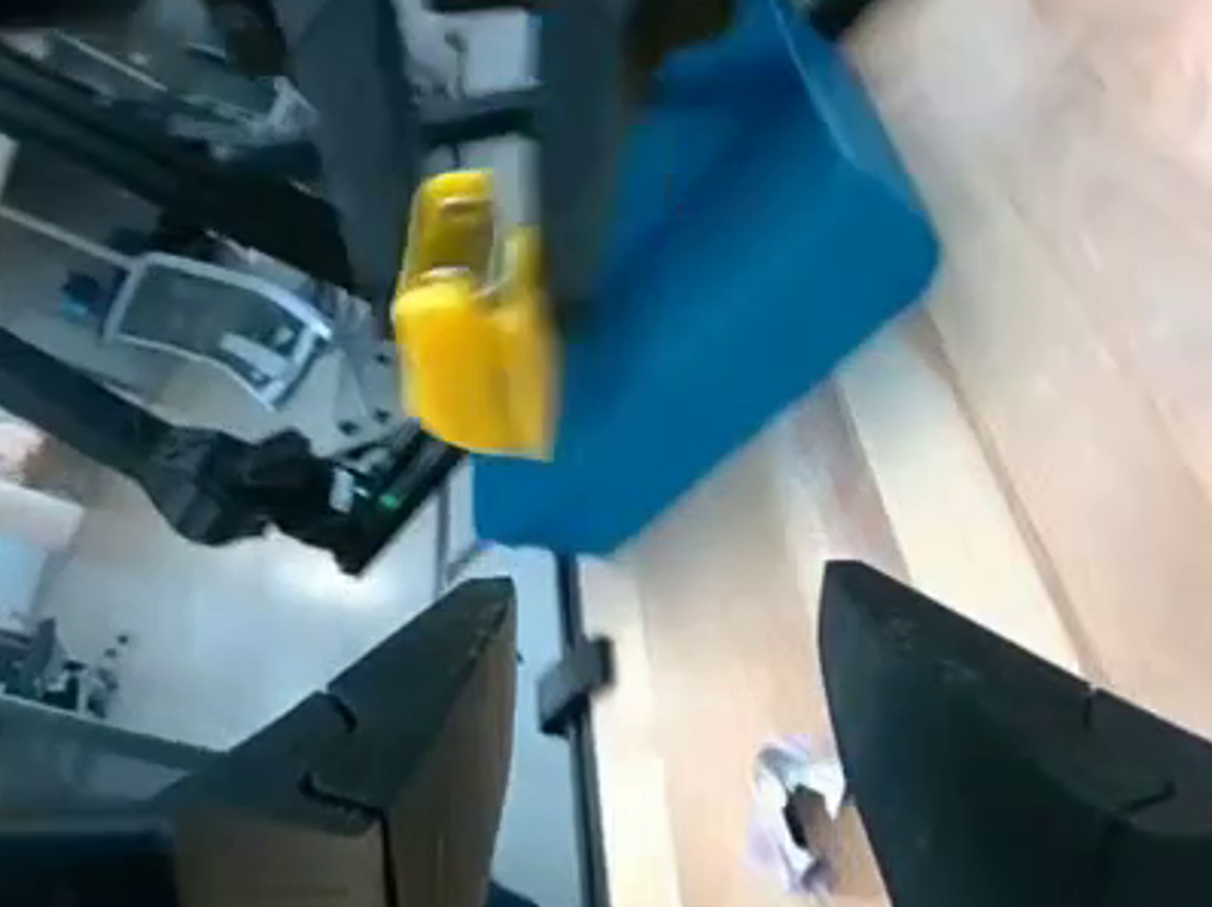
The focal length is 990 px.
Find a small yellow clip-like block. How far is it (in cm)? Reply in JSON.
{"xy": [467, 308], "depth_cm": 10.9}
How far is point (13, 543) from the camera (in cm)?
397.9
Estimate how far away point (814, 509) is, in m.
0.396
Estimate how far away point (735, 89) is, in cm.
49.1
